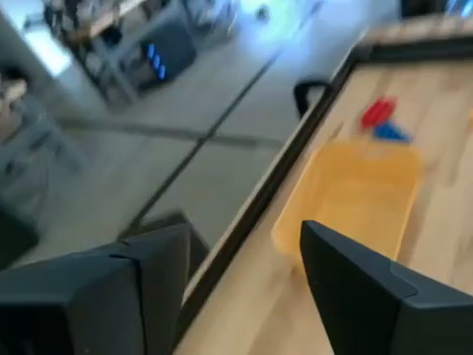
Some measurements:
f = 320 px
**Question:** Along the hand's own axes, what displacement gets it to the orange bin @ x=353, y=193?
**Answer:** Move the gripper 20.1 cm to the right, 13.1 cm down and 35.6 cm forward.

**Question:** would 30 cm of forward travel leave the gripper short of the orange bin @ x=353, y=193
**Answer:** Yes

